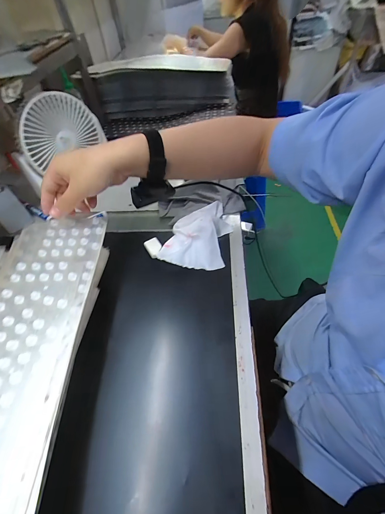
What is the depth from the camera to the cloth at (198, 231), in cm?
44.4
